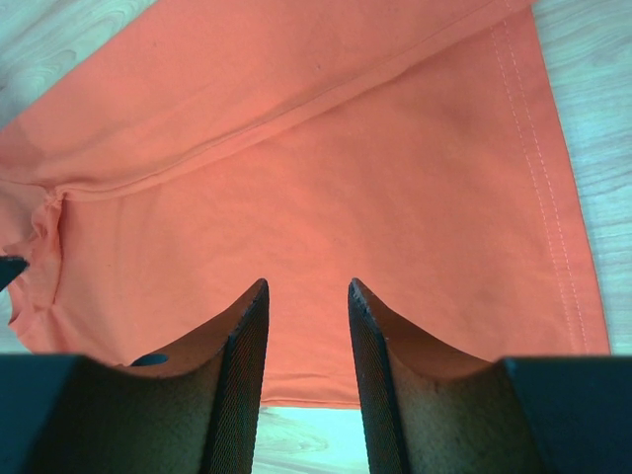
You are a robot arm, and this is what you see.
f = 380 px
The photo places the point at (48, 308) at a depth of 47 cm.
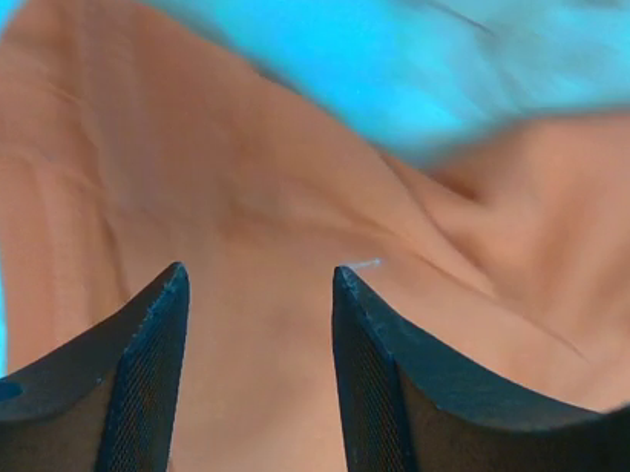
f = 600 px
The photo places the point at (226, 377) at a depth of 23 cm.
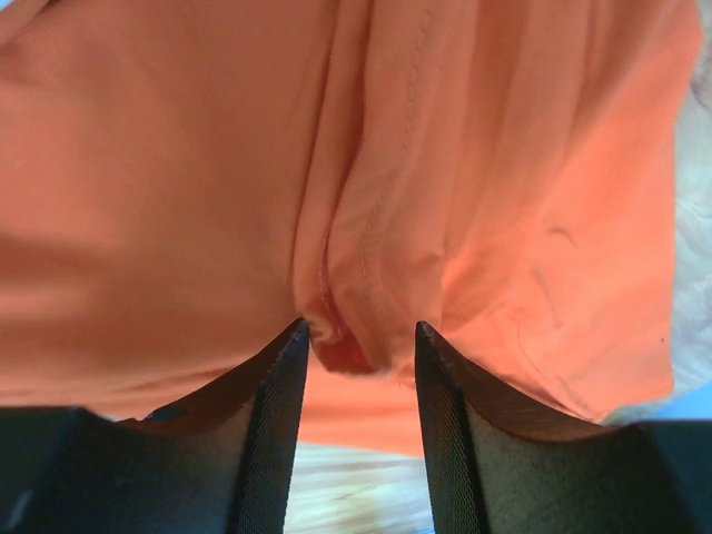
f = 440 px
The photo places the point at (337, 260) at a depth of 14 cm.
